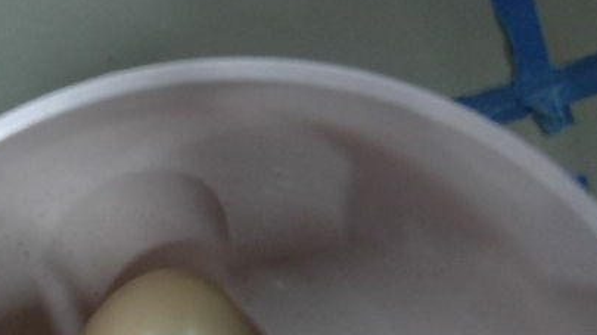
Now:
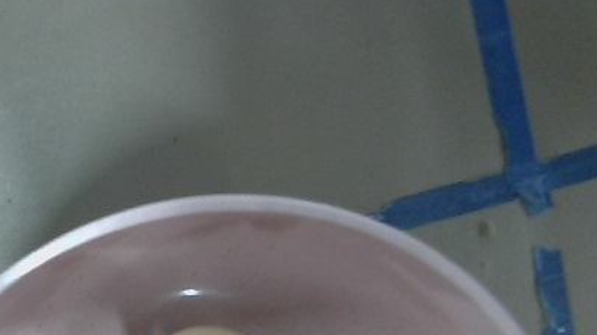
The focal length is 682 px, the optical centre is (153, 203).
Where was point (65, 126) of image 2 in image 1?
out of view
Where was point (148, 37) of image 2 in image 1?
out of view
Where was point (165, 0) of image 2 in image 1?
out of view
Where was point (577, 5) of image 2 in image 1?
out of view
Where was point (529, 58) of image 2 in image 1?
out of view
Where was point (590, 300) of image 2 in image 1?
out of view
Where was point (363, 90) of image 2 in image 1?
out of view
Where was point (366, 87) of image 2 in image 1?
out of view
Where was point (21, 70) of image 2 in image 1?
out of view
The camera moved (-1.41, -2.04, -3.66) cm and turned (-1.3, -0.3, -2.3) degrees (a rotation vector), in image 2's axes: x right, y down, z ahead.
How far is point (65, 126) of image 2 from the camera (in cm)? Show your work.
Same point in image 1: out of view, so can't triangulate
Depth ≈ 19.9 cm
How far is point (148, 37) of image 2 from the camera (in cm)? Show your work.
Same point in image 1: out of view, so can't triangulate
Depth ≈ 19.6 cm
